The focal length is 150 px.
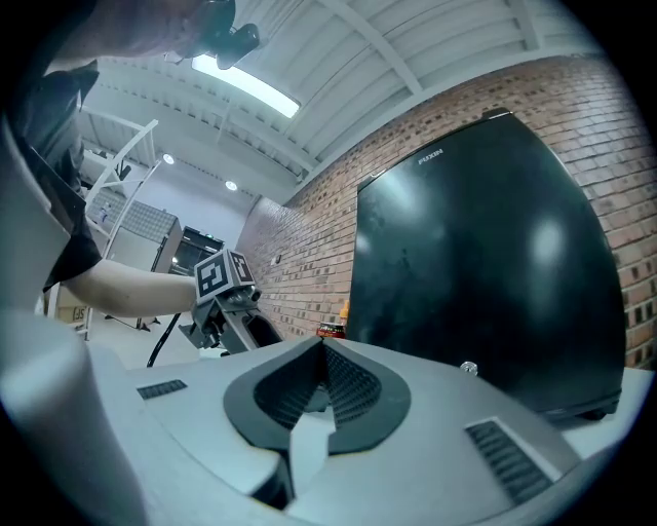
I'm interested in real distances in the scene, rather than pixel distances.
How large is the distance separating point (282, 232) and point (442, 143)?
1.894 meters

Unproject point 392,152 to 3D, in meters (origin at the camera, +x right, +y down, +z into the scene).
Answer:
(0.445, -0.761, 0.902)

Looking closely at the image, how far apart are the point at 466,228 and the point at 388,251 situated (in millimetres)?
127

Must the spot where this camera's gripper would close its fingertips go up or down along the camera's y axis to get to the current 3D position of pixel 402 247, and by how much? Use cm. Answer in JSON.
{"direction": "up", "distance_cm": 7.8}

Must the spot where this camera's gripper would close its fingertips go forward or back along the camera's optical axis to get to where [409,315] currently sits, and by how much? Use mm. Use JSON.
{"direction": "forward", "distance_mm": 90}

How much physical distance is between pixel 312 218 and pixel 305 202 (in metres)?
0.407

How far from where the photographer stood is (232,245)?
15.734 ft

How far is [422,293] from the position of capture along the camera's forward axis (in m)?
0.192

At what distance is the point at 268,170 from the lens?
79.07 inches

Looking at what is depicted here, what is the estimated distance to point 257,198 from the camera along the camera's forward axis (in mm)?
4686

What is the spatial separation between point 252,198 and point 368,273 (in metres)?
5.997

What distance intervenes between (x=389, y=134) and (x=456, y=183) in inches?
48.59

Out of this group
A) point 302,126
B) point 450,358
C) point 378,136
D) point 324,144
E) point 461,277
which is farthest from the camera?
point 324,144

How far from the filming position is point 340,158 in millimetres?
1465

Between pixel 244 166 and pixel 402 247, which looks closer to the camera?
pixel 402 247

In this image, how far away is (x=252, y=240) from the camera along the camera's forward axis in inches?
134.50

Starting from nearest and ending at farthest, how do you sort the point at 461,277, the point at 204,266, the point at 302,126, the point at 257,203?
1. the point at 461,277
2. the point at 204,266
3. the point at 302,126
4. the point at 257,203

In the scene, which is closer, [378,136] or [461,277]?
[461,277]

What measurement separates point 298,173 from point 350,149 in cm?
117.5

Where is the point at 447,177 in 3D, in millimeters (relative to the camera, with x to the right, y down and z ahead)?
(197, -141, 202)

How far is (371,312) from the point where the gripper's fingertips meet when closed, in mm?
164

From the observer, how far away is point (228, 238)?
470.4cm

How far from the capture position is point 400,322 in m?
0.202

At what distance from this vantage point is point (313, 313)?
3.132 feet

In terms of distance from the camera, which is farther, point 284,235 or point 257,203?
point 257,203

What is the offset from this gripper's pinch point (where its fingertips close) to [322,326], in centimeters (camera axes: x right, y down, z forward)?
(-0.6, 9.1, 22.6)

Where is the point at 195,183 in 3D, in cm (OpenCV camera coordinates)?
(-438.2, -259.3, 385.3)
